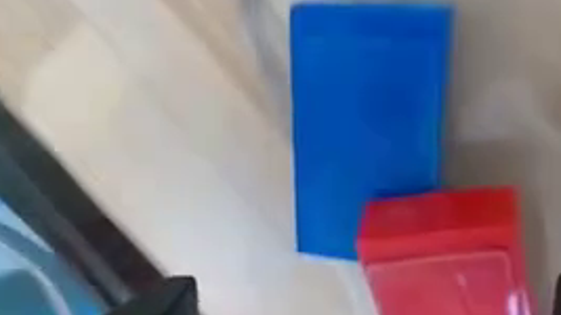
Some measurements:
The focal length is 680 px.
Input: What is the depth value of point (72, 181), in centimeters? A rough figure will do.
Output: The depth is 23 centimeters.
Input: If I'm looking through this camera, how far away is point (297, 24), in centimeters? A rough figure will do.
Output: That's 16 centimeters.
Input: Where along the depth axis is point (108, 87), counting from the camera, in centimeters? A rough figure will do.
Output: Around 21 centimeters.
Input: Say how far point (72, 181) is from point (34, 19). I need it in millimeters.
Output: Somewhere around 52 millimeters.
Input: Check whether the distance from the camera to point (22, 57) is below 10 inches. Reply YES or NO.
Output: YES
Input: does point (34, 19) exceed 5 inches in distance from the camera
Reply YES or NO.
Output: YES
